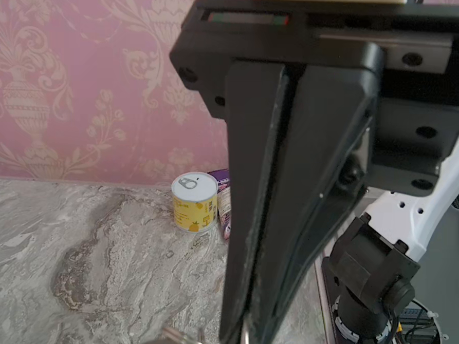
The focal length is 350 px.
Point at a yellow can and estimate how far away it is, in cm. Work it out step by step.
Location: (194, 187)
Edge pixels: (194, 172), (194, 232)
Span in the image = 232 - 172 = 60 px
Real span ~ 9.3 cm
Depth = focal length * real span / span in the image = 350 * 9.3 / 60 = 54.3 cm
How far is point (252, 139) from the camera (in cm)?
10.3
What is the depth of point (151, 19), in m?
0.567
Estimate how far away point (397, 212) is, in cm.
36.5
